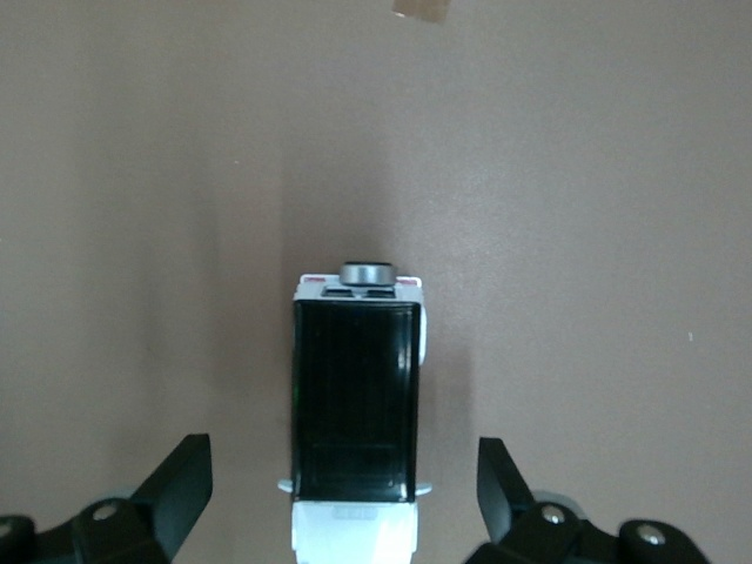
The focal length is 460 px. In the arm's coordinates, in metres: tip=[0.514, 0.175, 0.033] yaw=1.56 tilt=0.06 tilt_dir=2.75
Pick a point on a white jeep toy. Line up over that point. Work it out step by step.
White jeep toy: pixel (355, 405)
Where the gripper would land: (348, 449)
Gap right in the picture ~ 0.003 m
Gap up in the picture ~ 0.018 m
Picture right, in the arm's axes = (cos(yaw), sin(yaw)) = (cos(1.56), sin(1.56)) = (0.011, 1.000)
Picture up, in the arm's axes = (-sin(yaw), cos(yaw)) = (-1.000, 0.011)
Move = gap right * picture right + gap up * picture up = 0.003 * (0.011, 1.000) + 0.018 * (-1.000, 0.011) = (-0.018, 0.003) m
Target = tip + move = (0.514, 0.175) + (-0.018, 0.003) = (0.496, 0.178) m
Length of the move = sqrt((-0.018)**2 + 0.003**2) = 0.018 m
Already lined up (within 0.02 m)? 0.018 < 0.02, so yes
